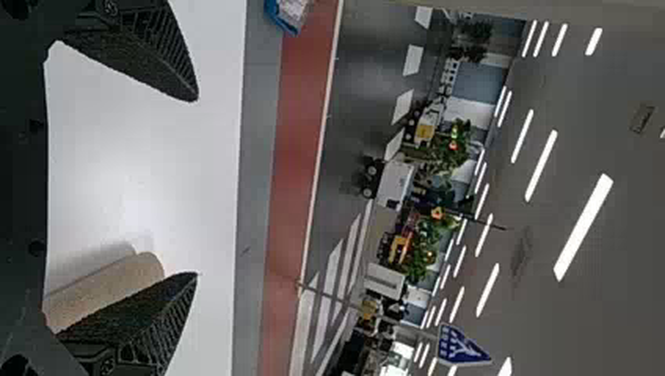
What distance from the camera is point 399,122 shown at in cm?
756.6

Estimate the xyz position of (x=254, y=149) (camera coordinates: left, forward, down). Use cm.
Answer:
(48.4, 211.4, -23.1)

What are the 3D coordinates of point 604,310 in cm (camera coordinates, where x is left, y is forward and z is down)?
(-229.5, 283.8, 105.2)

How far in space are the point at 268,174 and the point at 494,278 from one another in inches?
230.14

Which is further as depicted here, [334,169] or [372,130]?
[372,130]

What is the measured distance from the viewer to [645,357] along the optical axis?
2.272 metres

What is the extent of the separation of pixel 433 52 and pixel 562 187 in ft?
21.004

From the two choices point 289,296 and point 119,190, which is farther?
point 289,296

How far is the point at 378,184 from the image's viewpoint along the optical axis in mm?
5493

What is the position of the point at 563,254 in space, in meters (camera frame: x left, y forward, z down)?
(-2.620, 3.816, 0.772)

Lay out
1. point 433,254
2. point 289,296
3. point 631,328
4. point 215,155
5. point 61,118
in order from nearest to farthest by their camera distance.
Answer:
1. point 61,118
2. point 215,155
3. point 631,328
4. point 289,296
5. point 433,254

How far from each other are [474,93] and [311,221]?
1279.8 cm

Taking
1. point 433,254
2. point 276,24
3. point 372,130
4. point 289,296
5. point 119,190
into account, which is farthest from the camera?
point 433,254

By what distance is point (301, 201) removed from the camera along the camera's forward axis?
10.452 feet

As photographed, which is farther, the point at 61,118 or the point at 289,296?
the point at 289,296

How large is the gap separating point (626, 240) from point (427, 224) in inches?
432.35

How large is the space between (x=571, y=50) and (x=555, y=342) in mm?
5126

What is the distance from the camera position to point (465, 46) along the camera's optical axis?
44.103ft

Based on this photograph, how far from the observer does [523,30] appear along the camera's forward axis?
12.614 m

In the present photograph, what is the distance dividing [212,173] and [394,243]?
30.125 feet

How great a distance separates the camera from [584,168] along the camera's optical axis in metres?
4.037

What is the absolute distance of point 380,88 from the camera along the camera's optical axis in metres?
4.933

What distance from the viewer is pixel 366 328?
9056 mm
